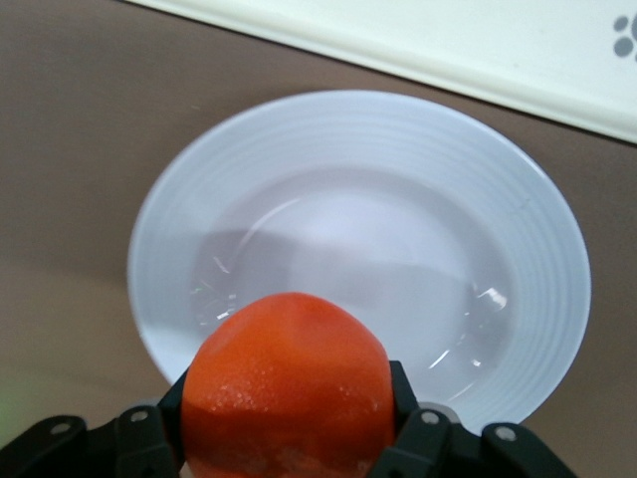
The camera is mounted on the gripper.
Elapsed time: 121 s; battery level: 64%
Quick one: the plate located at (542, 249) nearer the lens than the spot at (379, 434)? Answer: no
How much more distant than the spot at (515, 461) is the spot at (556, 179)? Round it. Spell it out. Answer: eight centimetres
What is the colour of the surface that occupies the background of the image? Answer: The surface in the background is brown.
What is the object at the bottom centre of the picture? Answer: It is a round, orange-coloured fruit that resembles an orange or a tangerine.
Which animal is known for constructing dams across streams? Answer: The beaver
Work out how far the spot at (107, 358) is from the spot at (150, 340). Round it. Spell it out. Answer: eight centimetres
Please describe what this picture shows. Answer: The picture shows a black gripper holding an orange-coloured fruit near a white plate on a brown surface, with part of a white object bearing a grey paw-print-like mark at the top.
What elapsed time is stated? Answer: 121 s
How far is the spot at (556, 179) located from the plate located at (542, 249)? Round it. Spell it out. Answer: four centimetres
